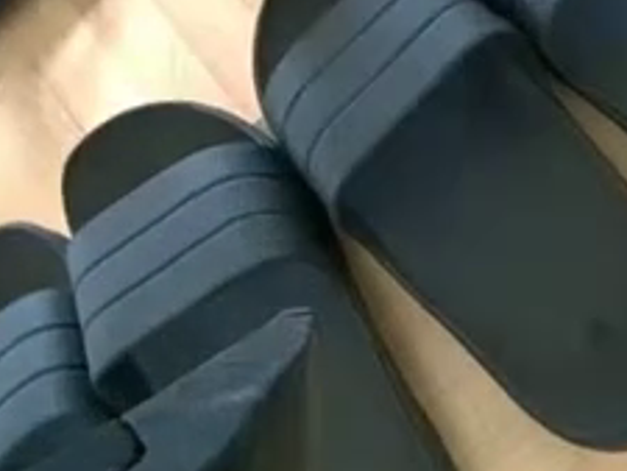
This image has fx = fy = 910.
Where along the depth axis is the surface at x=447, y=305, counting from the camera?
31.0cm
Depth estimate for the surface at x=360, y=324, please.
32.4cm
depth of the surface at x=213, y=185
34.7cm
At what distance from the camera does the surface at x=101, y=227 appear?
36.3cm
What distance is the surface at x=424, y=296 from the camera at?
31.5cm
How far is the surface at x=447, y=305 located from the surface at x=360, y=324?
3.3cm
